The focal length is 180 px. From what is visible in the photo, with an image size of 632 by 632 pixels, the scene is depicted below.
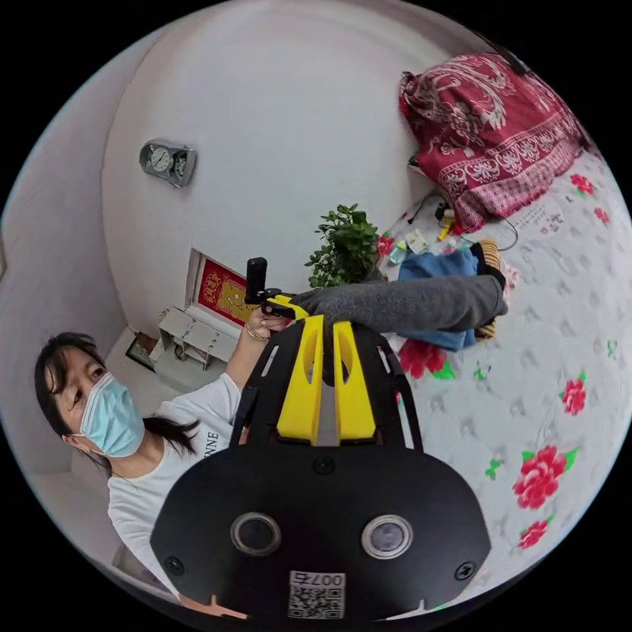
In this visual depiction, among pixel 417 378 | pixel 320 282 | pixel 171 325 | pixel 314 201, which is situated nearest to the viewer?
pixel 417 378

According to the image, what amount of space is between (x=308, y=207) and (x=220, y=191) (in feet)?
1.785

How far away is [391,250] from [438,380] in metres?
0.623

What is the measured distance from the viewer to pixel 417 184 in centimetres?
70.4

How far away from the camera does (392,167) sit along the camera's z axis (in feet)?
2.204

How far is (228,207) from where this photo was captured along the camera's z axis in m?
0.902

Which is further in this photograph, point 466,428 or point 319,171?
point 319,171

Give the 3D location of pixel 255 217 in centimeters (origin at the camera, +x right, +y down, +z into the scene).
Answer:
(-37.6, -63.7, 95.8)

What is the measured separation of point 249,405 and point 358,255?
0.580 m

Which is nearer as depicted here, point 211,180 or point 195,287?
point 211,180

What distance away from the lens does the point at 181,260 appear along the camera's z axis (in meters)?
1.148

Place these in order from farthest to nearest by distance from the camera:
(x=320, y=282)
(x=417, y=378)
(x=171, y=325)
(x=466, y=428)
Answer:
1. (x=171, y=325)
2. (x=320, y=282)
3. (x=417, y=378)
4. (x=466, y=428)

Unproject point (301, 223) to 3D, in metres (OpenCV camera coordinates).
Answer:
(-0.094, -0.584, 0.975)

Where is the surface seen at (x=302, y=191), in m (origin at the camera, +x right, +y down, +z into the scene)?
(-0.084, -0.712, 0.842)

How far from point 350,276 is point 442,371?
0.420 m

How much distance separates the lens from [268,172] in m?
0.764

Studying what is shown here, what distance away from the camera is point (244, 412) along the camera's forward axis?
0.211ft

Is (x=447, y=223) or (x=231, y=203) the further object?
(x=231, y=203)

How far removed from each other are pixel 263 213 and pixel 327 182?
413 millimetres

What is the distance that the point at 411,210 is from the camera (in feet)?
2.569

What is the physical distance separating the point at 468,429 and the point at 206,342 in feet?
6.063

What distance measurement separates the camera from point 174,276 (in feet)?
4.100

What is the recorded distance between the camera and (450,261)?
335mm
